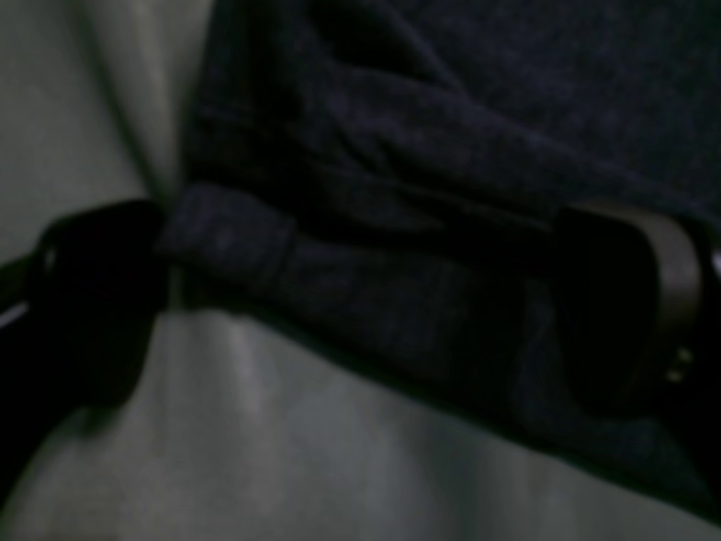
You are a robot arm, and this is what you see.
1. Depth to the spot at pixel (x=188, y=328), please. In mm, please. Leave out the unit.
119
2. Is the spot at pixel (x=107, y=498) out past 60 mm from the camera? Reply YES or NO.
YES
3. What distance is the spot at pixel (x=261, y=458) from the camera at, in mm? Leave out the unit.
124
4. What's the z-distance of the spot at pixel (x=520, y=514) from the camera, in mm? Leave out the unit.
139
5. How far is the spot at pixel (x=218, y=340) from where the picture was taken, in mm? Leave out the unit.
121
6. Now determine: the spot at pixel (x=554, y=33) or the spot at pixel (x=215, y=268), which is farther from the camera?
spot at pixel (x=554, y=33)
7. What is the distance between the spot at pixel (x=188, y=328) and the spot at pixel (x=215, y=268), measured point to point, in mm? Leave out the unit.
34
